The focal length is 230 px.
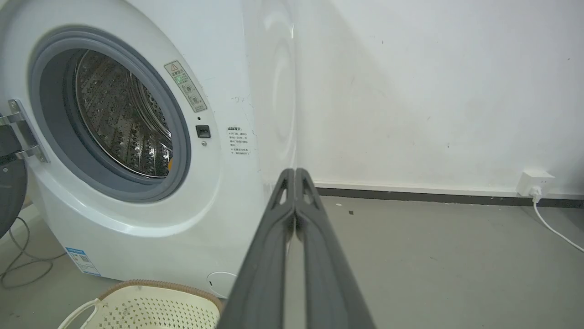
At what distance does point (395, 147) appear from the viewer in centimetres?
85.0

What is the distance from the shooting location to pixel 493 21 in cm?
62.9

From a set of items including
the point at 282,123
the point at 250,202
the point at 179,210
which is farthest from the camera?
the point at 282,123

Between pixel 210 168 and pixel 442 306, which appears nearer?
pixel 210 168

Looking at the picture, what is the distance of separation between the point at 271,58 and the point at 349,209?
0.686m

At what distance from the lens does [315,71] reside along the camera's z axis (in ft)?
2.526

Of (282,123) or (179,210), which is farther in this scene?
(282,123)

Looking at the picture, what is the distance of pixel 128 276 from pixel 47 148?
1.272 feet

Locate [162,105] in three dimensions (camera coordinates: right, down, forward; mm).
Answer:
(-209, -94, 365)

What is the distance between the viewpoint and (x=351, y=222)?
85.1cm

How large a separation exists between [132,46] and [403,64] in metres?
0.737

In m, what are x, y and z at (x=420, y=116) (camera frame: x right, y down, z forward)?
(0.464, -0.164, 0.786)

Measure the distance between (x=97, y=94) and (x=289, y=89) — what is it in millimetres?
484

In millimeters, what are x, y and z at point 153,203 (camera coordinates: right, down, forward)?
(-298, 89, 487)

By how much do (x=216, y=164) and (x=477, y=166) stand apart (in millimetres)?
956

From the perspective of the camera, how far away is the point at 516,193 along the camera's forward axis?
857 mm

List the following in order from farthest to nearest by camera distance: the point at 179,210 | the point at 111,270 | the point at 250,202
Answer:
1. the point at 111,270
2. the point at 179,210
3. the point at 250,202

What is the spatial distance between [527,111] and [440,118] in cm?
29.0

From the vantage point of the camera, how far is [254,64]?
32.4 centimetres

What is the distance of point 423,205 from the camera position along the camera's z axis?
910 mm

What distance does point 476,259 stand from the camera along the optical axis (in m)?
0.680

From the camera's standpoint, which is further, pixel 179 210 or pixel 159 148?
pixel 159 148

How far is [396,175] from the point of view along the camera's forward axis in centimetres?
90.0
